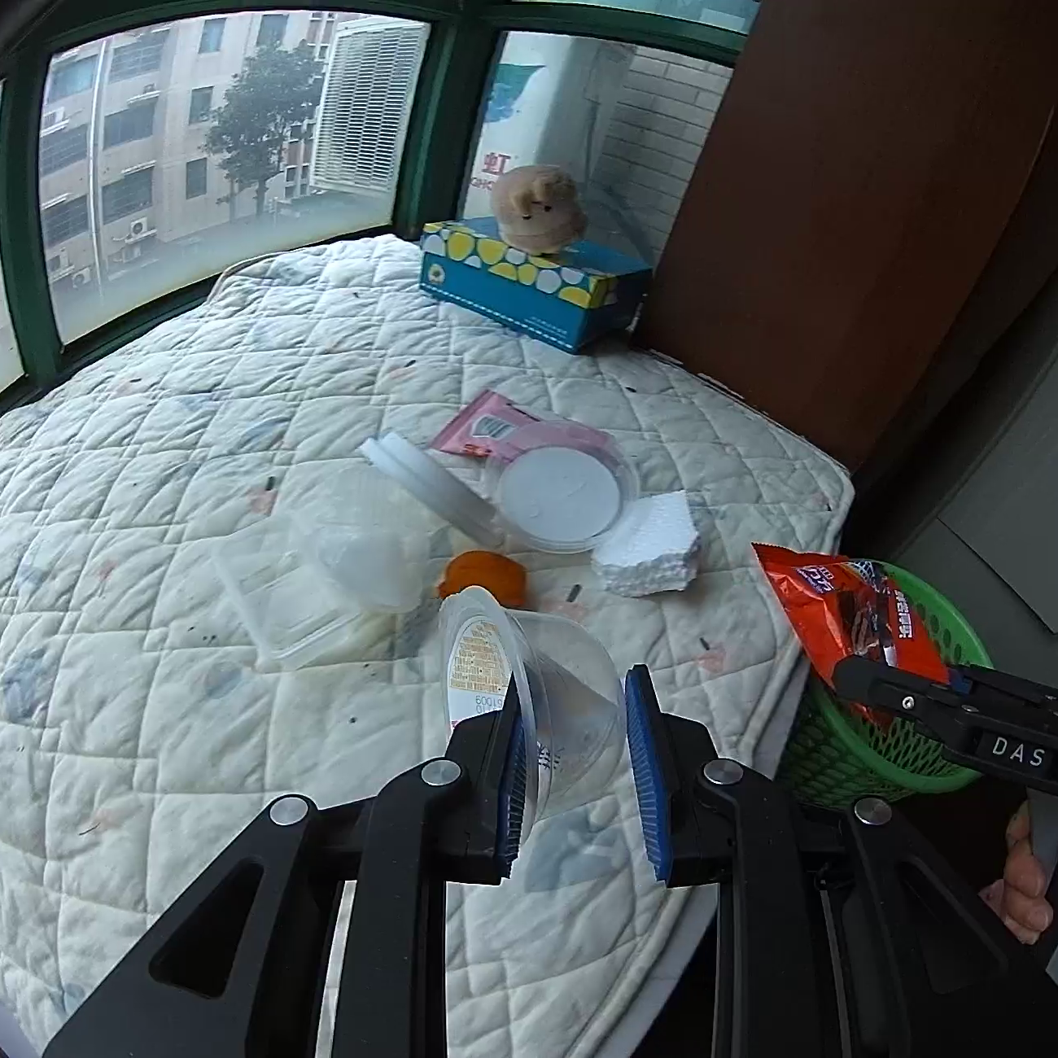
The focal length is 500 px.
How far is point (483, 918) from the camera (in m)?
0.17
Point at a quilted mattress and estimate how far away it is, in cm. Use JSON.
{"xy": [170, 456], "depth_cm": 28.5}
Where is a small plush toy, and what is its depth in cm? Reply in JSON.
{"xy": [537, 203], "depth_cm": 36.7}
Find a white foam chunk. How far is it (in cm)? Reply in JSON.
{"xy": [650, 547], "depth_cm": 29.4}
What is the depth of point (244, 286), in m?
0.44
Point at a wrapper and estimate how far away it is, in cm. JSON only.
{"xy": [852, 618], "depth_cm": 20.5}
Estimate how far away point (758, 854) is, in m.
0.06
